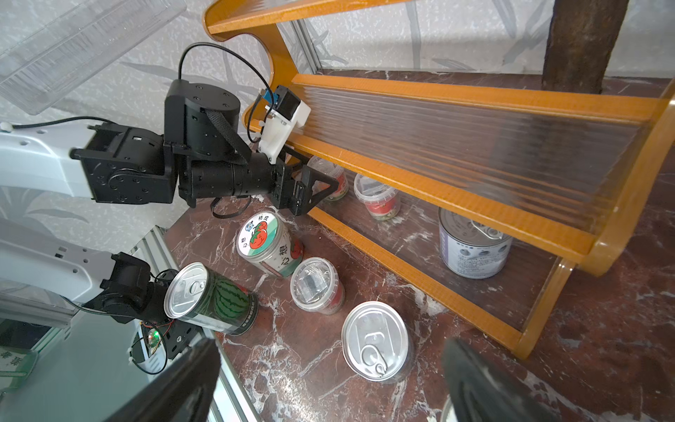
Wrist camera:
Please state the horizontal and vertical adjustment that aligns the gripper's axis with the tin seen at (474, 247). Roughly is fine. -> right 14 cm and down 5 cm
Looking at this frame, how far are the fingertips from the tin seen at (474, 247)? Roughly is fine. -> about 20 cm
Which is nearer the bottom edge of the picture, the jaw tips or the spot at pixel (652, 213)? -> the jaw tips
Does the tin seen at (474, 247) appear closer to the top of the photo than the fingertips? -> yes
